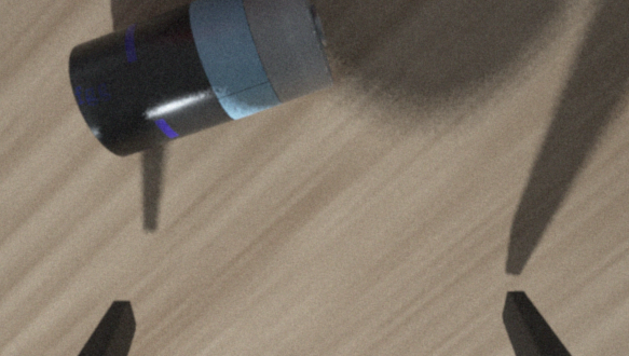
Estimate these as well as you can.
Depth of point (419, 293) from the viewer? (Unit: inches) 5.5 in
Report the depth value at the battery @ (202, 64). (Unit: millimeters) 109 mm
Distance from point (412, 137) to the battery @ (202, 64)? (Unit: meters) 0.053 m
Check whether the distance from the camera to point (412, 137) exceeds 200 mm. No
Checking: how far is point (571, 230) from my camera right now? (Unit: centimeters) 13.4 cm
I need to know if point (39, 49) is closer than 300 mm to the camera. Yes
